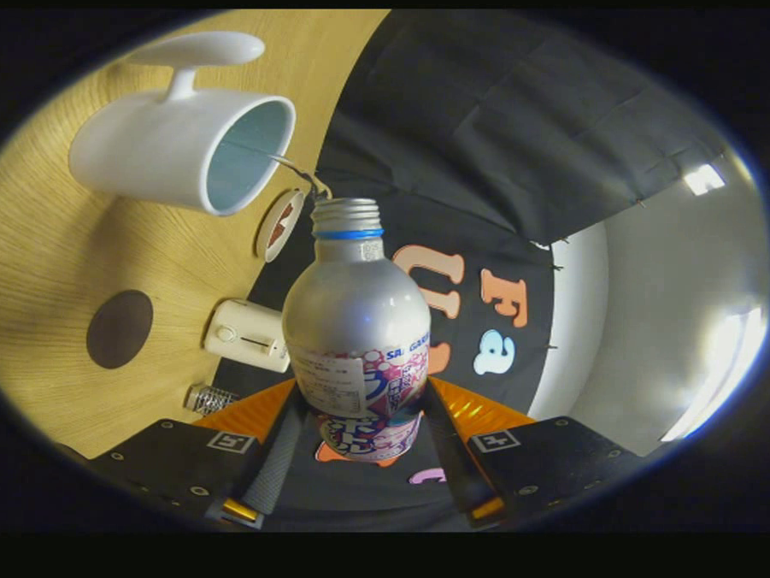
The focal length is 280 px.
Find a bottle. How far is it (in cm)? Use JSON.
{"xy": [355, 316], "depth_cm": 9.8}
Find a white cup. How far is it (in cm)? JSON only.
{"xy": [176, 145], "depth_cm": 8.8}
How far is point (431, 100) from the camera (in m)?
0.624
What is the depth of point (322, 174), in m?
0.998
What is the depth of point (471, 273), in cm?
103.7
